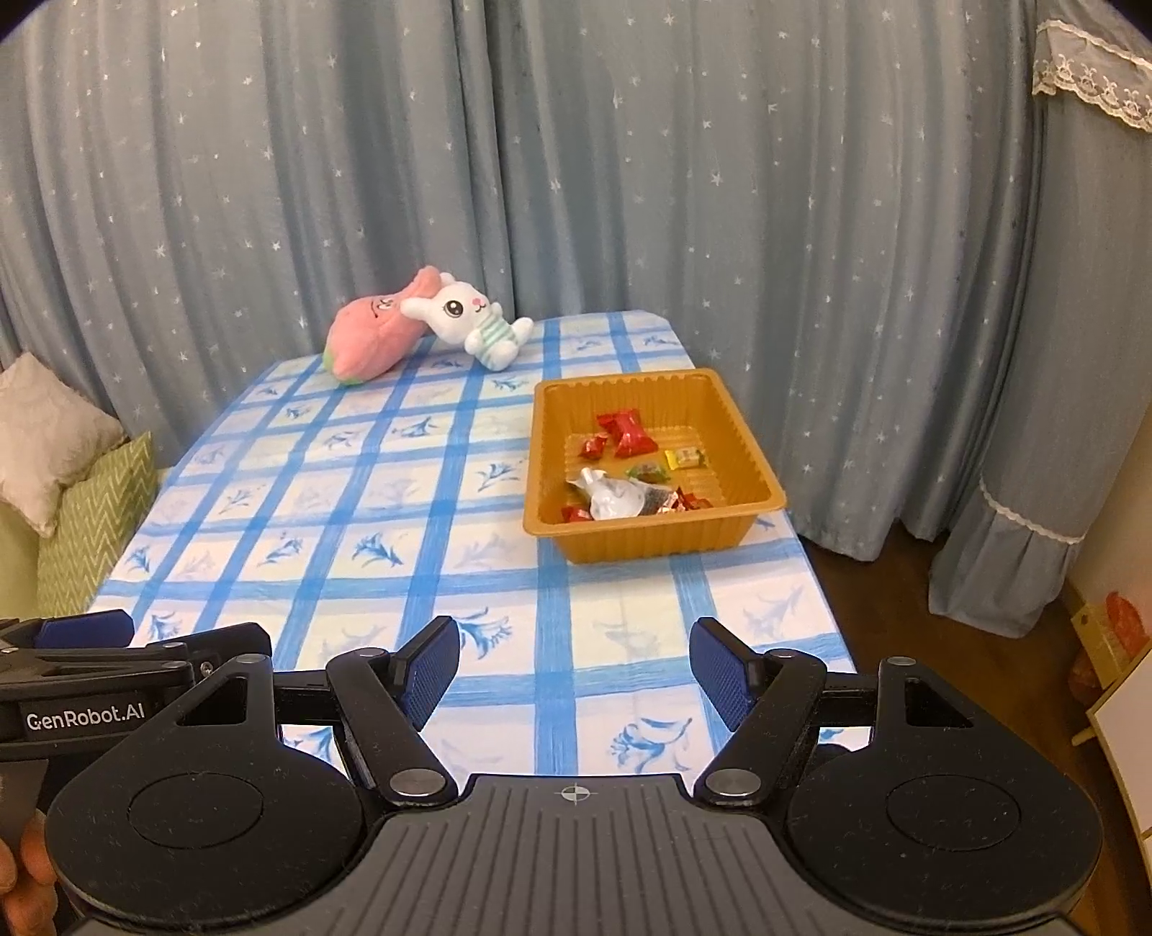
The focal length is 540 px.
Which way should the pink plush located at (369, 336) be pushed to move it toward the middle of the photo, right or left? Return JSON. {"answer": "right"}
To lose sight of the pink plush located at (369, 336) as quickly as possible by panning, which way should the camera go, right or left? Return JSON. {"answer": "right"}
